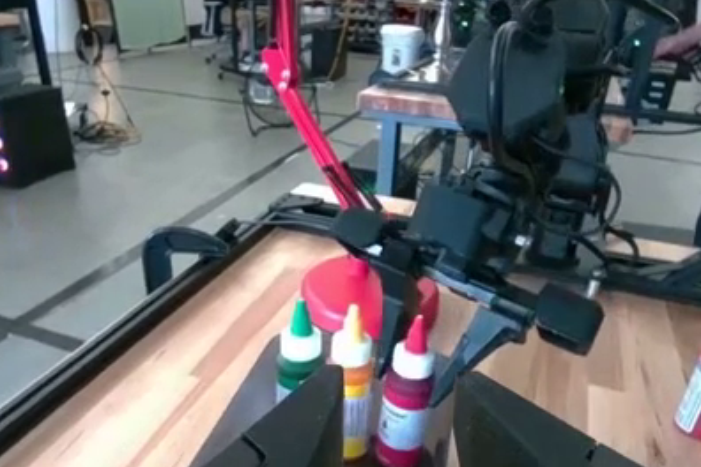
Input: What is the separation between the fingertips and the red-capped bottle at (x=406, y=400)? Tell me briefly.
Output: About 11.0 in from the red-capped bottle at (x=406, y=400).
